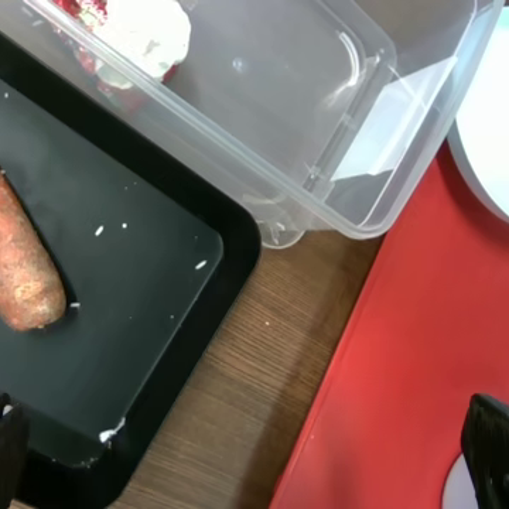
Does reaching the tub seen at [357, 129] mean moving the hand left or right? right
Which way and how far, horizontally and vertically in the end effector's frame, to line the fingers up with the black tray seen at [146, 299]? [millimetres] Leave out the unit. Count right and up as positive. [-60, -76]
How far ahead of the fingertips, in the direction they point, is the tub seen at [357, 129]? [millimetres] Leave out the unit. 253
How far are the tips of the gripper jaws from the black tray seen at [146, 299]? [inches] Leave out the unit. 7.7
